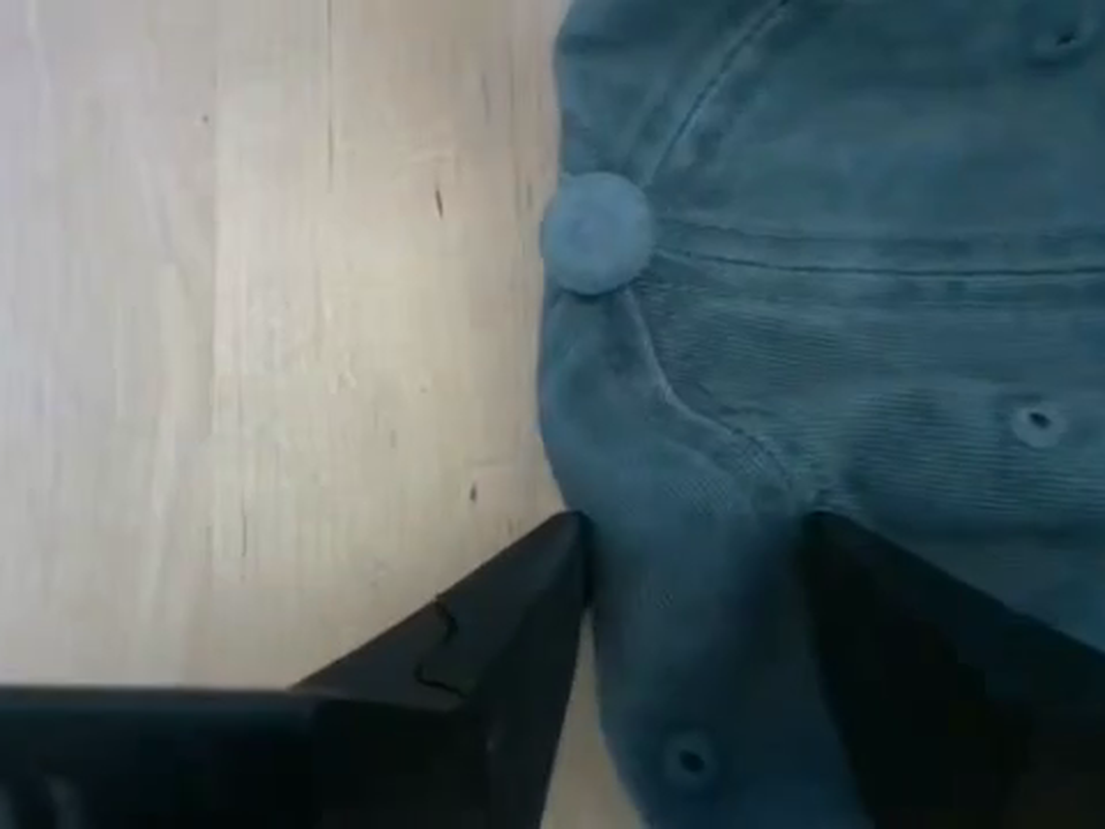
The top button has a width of 1.6 cm.
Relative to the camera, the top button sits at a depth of 10.9 cm.
